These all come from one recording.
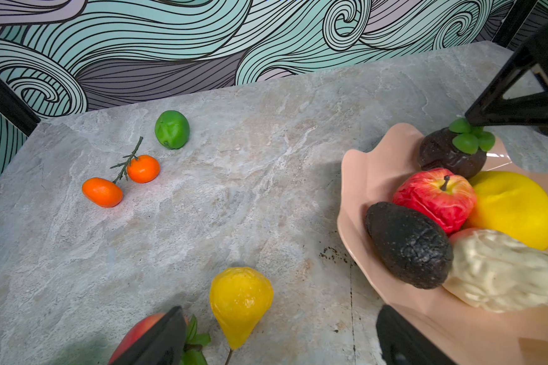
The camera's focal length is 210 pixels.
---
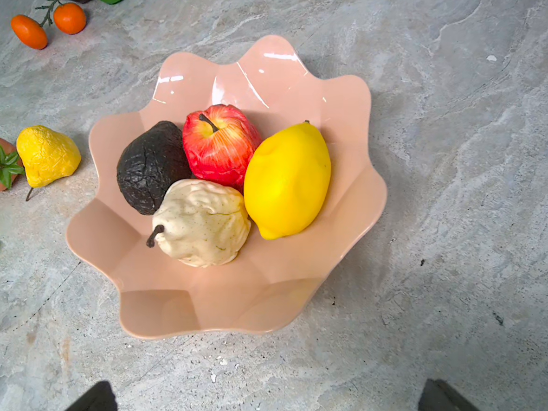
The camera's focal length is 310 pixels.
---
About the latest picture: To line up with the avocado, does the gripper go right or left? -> Left
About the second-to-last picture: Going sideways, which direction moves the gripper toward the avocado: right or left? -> Right
